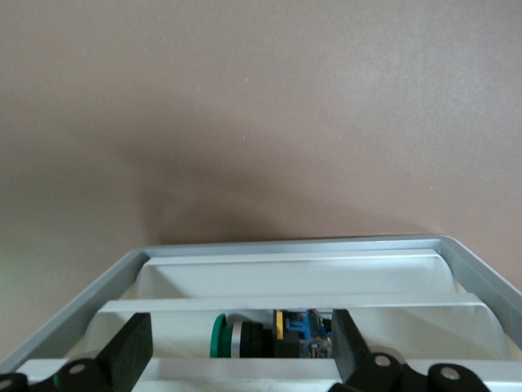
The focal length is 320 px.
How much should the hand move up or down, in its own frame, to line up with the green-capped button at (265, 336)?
down by 2.0 cm
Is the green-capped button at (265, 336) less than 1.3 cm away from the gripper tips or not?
no
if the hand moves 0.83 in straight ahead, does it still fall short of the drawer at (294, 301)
yes
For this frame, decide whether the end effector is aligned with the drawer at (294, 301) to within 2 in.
yes
